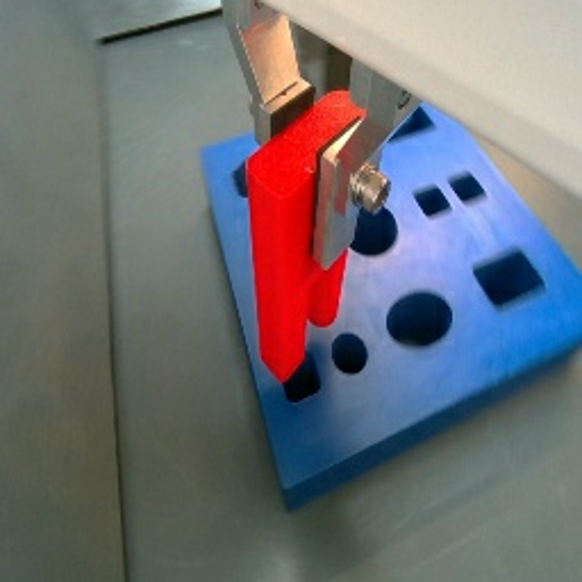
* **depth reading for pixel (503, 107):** 0.06 metres
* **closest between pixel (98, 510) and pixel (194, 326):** pixel (98, 510)
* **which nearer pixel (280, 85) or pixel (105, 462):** pixel (280, 85)
